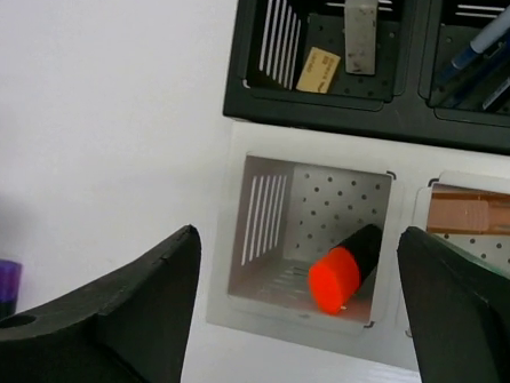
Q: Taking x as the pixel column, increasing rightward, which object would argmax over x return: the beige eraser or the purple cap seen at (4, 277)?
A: the beige eraser
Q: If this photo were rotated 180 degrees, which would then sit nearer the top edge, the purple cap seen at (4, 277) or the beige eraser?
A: the purple cap
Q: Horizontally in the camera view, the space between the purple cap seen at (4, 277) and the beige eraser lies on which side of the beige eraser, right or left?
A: left
